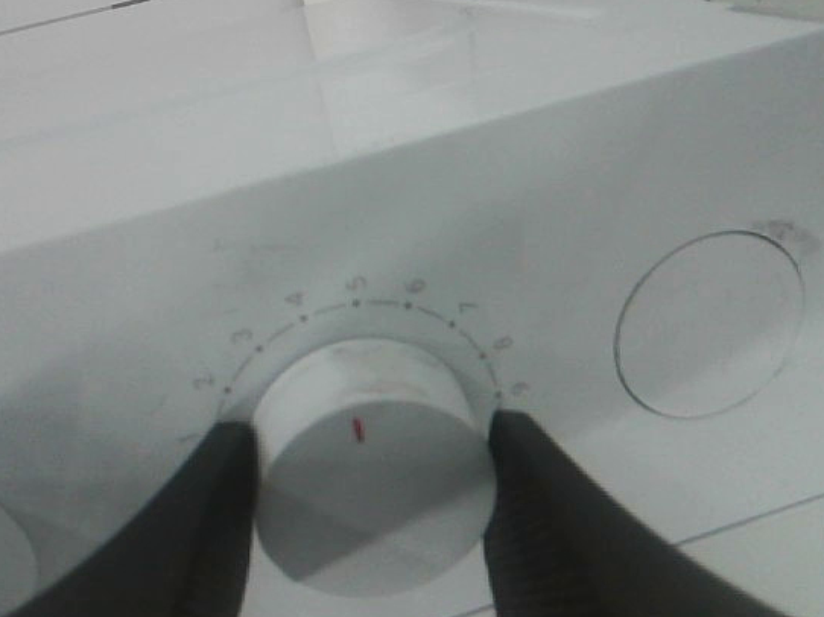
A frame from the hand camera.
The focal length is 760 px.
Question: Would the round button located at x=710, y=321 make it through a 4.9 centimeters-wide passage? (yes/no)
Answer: yes

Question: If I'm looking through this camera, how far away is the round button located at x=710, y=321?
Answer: approx. 12.5 centimeters

